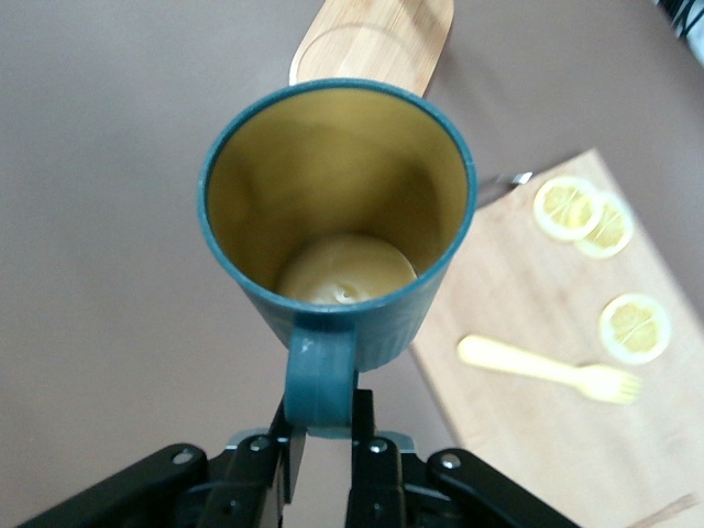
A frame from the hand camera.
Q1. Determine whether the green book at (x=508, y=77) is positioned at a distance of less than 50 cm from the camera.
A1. No green book visible

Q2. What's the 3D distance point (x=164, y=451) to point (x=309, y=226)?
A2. 10.5 cm

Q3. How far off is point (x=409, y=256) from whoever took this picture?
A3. 18.9 cm

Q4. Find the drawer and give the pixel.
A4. Not in frame

